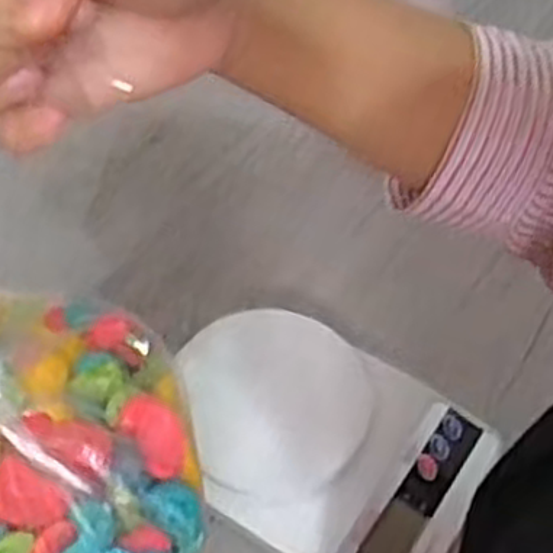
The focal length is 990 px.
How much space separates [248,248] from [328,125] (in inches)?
12.20

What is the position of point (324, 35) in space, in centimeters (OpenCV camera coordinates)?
(1.6, -7.9, 32.1)

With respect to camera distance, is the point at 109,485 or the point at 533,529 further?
the point at 533,529

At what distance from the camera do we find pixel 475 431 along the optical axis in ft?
1.871

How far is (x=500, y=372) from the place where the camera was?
2.004 feet

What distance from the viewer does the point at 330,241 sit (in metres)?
0.647

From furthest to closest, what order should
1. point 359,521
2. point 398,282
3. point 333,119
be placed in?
point 398,282
point 359,521
point 333,119

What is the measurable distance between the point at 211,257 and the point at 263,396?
5.65 inches

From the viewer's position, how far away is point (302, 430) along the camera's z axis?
0.541 meters

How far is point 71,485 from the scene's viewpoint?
0.231 m

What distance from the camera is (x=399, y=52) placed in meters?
0.340

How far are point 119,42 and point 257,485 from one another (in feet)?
0.980

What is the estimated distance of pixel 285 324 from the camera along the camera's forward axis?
0.578 meters

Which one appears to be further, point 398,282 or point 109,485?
point 398,282

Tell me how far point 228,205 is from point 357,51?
324 mm

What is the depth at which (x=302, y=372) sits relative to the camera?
1.825 ft

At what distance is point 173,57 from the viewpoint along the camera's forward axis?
299mm

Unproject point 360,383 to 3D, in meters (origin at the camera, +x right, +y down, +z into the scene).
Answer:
(0.047, 0.061, 0.566)

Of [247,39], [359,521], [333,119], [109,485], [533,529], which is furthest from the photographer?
[359,521]

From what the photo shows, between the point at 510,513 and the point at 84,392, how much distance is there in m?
0.124

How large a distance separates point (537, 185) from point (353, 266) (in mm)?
289

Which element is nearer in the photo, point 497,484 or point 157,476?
point 157,476

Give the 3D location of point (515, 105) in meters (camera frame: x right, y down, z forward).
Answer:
(0.085, -0.061, 0.356)
